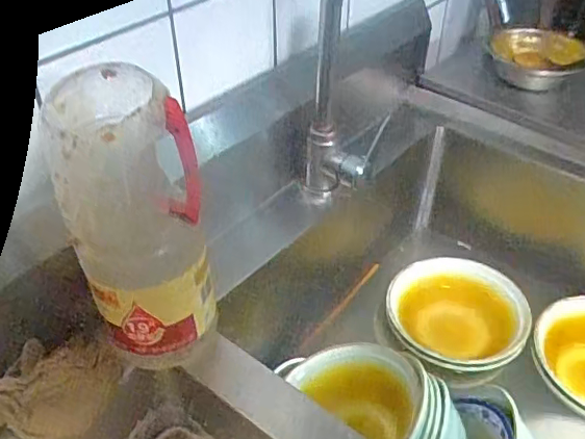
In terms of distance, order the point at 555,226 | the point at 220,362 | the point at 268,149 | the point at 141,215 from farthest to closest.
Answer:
the point at 555,226 → the point at 268,149 → the point at 220,362 → the point at 141,215

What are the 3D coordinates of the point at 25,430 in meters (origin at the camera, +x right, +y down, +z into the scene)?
(-0.222, 0.175, 0.485)

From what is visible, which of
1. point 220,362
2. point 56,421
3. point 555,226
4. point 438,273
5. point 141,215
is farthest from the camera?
point 555,226

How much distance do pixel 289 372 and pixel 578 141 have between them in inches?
20.51

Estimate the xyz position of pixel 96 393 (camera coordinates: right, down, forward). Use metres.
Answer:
(-0.166, 0.147, 0.493)

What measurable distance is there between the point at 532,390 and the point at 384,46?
52.2 cm

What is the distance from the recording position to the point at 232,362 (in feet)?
1.791

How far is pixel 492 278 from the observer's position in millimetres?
904

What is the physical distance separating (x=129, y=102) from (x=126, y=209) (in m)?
0.093

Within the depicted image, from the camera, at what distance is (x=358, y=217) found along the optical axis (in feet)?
3.048

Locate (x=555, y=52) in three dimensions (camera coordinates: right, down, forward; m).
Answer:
(0.424, -0.270, 0.942)

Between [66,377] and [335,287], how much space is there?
47.2 cm

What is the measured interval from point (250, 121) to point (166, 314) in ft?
0.967

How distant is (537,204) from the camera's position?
981 millimetres

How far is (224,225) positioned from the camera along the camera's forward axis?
782 millimetres

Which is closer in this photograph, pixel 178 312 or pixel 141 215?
pixel 141 215

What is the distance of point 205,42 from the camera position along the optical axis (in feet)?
2.303

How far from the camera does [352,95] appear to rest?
845 mm

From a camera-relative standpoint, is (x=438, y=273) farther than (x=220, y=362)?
Yes

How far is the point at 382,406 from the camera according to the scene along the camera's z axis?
754mm

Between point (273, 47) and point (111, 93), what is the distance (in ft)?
0.907

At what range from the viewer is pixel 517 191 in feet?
3.196

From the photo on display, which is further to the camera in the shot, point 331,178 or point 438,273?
point 438,273
